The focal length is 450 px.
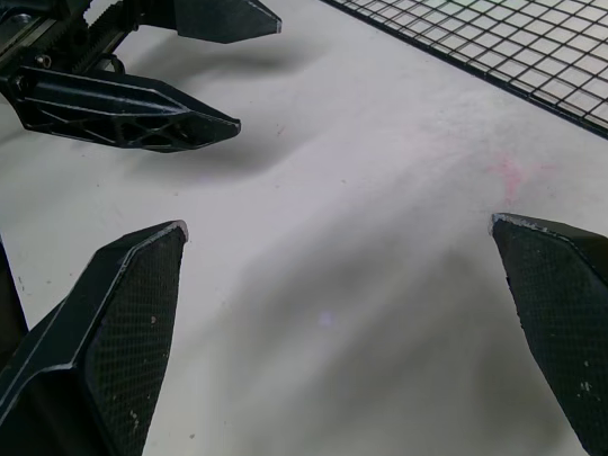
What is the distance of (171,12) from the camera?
20.2 centimetres

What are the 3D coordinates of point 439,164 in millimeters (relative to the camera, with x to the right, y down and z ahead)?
(57, -26, 186)

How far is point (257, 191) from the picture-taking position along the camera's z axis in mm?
196

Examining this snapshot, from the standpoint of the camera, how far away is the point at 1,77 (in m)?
0.134

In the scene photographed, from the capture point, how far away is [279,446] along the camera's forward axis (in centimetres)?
13.2

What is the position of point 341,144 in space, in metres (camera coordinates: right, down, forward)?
(0.017, -0.038, 0.204)

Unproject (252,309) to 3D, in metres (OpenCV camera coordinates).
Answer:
(-0.018, 0.029, 0.161)

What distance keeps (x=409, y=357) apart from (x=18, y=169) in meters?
0.232

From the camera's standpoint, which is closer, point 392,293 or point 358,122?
point 392,293

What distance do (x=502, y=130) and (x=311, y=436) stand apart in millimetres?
145

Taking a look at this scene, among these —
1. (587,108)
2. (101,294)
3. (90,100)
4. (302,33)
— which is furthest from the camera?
(302,33)

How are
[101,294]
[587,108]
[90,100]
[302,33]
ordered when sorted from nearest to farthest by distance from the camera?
[101,294]
[90,100]
[587,108]
[302,33]

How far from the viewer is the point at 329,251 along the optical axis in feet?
0.559

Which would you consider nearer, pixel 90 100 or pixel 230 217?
pixel 90 100

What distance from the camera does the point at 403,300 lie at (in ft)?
0.498

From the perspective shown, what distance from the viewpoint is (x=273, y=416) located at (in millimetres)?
138

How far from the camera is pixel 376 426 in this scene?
0.130m

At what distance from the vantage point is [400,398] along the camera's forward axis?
133mm

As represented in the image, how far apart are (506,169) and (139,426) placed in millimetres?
160

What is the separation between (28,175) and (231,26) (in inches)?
5.50

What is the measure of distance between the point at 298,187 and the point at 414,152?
0.172ft

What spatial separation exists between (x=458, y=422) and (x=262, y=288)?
78 mm

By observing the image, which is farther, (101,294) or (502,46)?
(502,46)
